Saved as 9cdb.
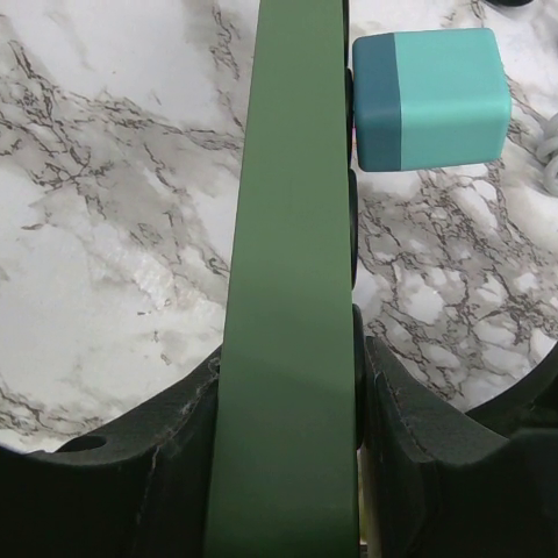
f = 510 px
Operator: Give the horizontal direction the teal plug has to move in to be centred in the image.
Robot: Left
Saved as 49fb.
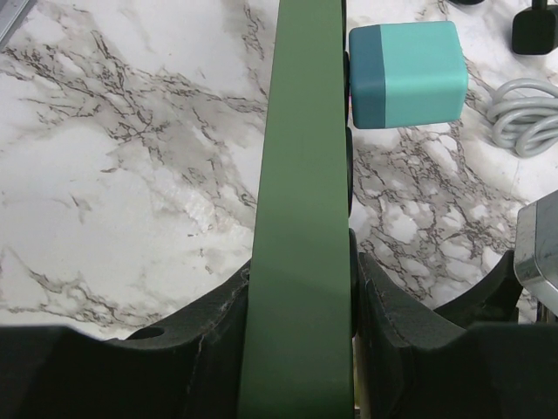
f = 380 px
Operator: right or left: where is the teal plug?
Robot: Right
